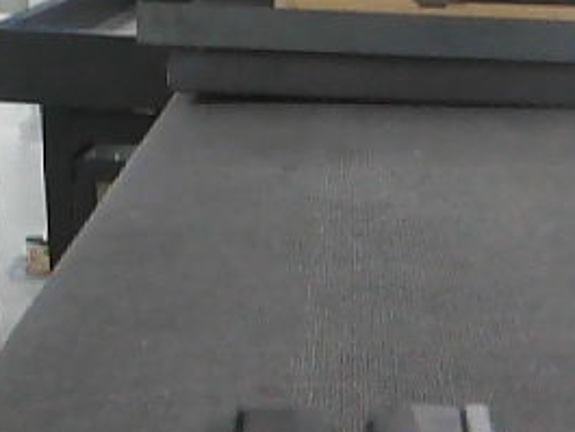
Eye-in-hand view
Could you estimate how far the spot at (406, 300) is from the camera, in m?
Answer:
It's 0.554 m away.
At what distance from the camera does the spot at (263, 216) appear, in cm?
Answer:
Its depth is about 66.6 cm.
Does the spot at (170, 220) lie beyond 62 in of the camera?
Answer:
Nope
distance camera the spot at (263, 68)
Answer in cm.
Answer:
91.6 cm, roughly.
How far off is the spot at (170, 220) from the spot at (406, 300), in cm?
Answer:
Straight line: 17.7 cm.
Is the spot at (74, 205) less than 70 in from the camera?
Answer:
Yep
